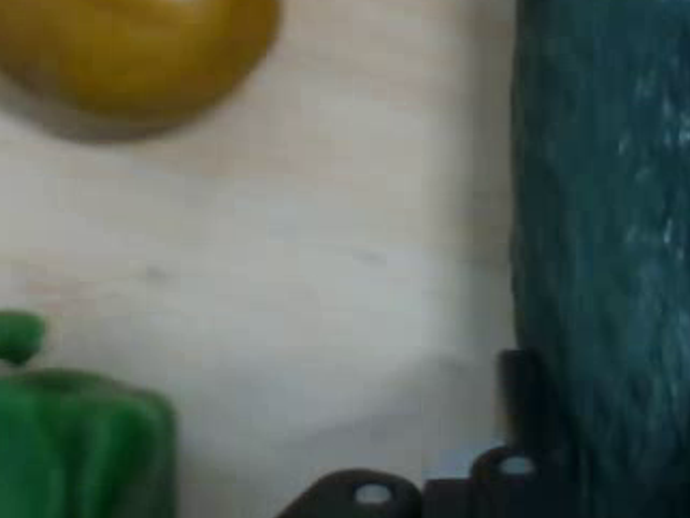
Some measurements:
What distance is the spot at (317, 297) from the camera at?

Close to 9.1 in.

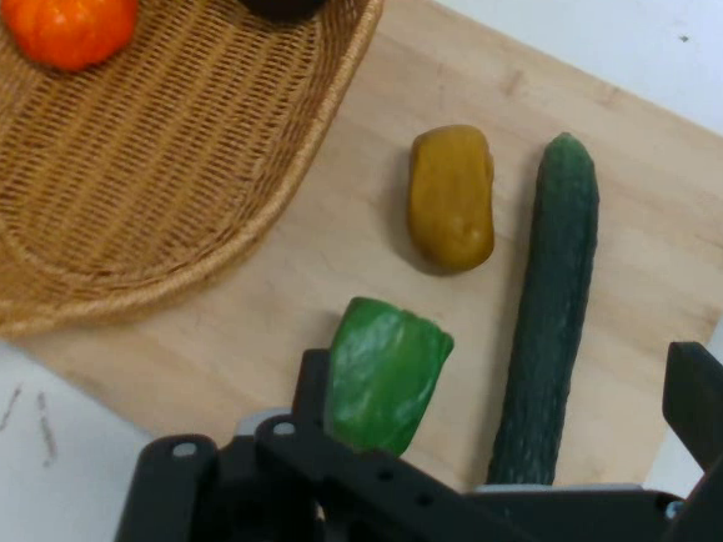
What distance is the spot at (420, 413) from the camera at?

Close to 15.5 in.

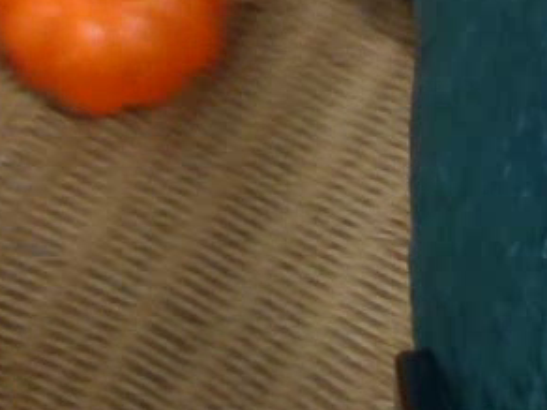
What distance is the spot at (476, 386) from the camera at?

Close to 7.0 in.

